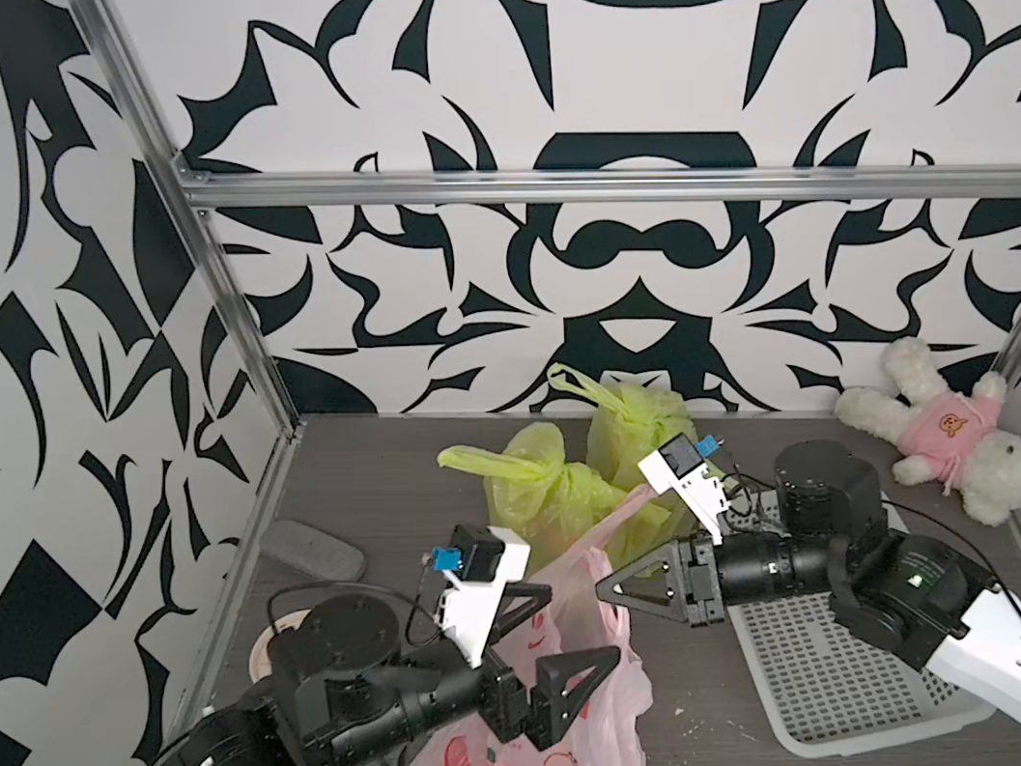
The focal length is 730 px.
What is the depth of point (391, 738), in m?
0.47
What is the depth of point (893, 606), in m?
0.49
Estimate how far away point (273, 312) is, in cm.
111.1
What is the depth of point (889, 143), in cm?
93.1
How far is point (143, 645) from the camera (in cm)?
89.6
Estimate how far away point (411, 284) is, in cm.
107.7
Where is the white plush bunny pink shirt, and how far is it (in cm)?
(960, 443), 108.9 cm
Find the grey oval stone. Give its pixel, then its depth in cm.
(333, 562), 100.8 cm
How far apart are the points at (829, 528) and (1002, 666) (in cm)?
13.7
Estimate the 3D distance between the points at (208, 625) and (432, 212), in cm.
65.7
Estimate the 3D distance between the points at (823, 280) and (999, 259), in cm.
24.3
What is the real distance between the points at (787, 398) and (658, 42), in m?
0.60
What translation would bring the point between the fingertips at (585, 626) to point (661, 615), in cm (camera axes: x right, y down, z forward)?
6.0, -0.8, 0.4
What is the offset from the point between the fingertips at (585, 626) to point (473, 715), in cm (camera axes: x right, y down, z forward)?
-7.5, 4.7, -7.6
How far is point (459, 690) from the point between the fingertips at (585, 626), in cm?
12.0
